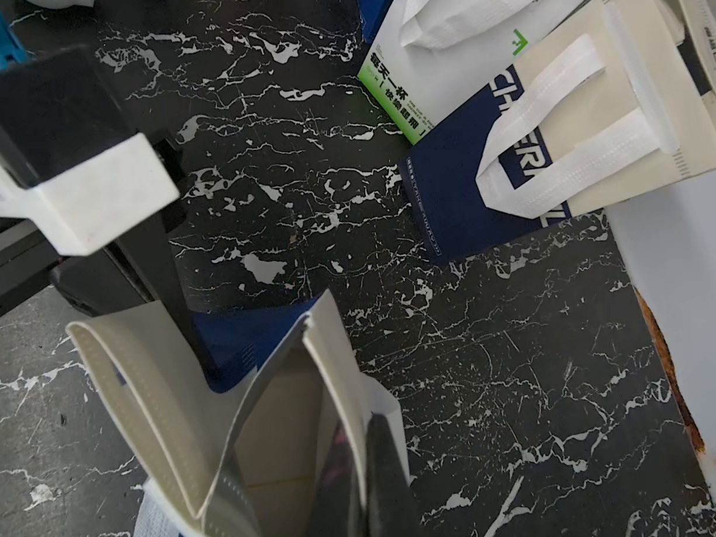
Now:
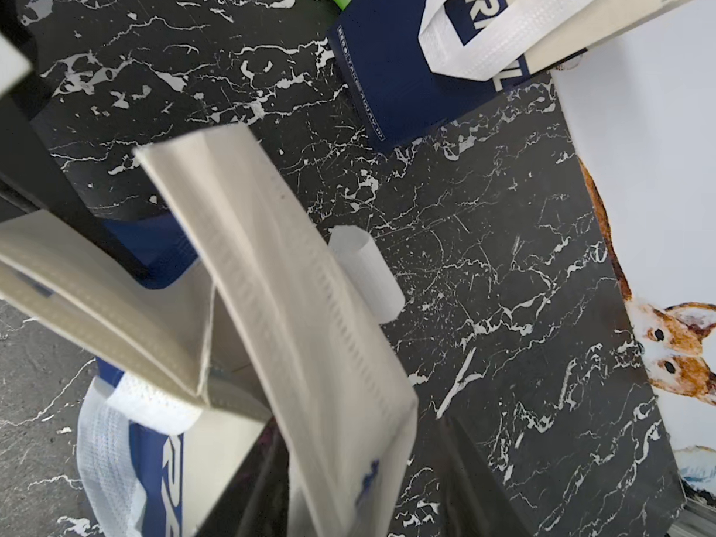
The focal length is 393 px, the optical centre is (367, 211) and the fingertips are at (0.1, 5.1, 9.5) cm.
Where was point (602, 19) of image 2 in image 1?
[631, 181]
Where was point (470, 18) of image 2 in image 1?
[520, 166]
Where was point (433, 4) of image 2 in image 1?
[489, 155]
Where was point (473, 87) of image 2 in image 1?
[522, 222]
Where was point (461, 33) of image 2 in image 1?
[512, 179]
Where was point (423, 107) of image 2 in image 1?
[477, 234]
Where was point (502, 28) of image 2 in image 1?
[547, 180]
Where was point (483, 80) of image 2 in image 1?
[531, 218]
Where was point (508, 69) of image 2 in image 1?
[553, 210]
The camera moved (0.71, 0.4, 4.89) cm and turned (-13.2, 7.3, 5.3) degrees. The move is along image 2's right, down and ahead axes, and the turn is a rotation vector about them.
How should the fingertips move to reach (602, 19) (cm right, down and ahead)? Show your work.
In image 1: (631, 181)
Lens distortion: small, but non-square pixels can throw off triangulation
Depth ≈ 20.4 cm
Right of the camera ≈ 12.2 cm
Down from the camera ≈ -9.3 cm
Offset = (right, down, depth) − fingertips = (12.2, -9.3, 20.4) − (0.1, 5.1, 9.5) = (12.1, -14.4, 10.9) cm
Between the fingers? no
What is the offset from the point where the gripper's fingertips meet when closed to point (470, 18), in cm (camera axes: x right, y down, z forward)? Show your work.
In image 1: (520, 166)
Lens distortion: small, but non-square pixels can throw off triangulation
Depth ≈ 24.4 cm
Right of the camera ≈ 6.4 cm
Down from the camera ≈ -11.2 cm
Offset = (right, down, depth) − fingertips = (6.4, -11.2, 24.4) − (0.1, 5.1, 9.5) = (6.3, -16.3, 14.9) cm
Between the fingers? no
